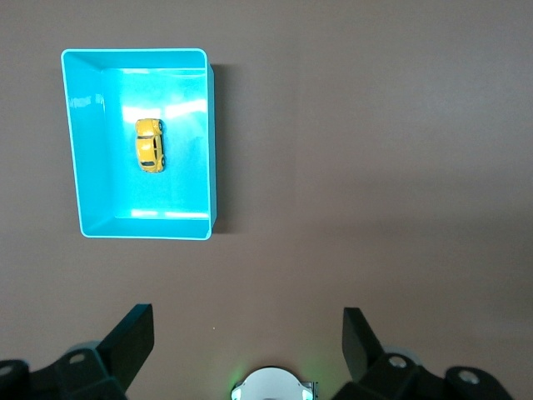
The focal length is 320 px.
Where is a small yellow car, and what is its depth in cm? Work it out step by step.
Position in the image: (148, 128)
Edge pixels: (148, 118), (151, 171)
Apparent size = sqrt((151 - 148)**2 + (171 - 118)**2) = 53 px
True size ~ 10.1 cm
Distance = focal length * true size / apparent size = 320 * 10.1 / 53 = 61.0 cm
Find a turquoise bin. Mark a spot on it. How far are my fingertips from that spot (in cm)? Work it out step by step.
Where the fingertips would meet: at (248, 325), depth ~ 16.4 cm
Turquoise bin: at (115, 87), depth ~ 62.6 cm
Forward = object depth - fingertip depth = 62.6 - 16.4 = 46.2 cm
Right of the fingertips ~ -29.0 cm
Down from the fingertips ~ -28.8 cm
Distance = sqrt(forward**2 + right**2 + down**2) = sqrt(46.2**2 + (-29.0)**2 + (-28.8)**2) = 61.7 cm
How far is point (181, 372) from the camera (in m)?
0.75
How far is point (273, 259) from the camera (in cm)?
68.6
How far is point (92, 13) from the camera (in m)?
0.60
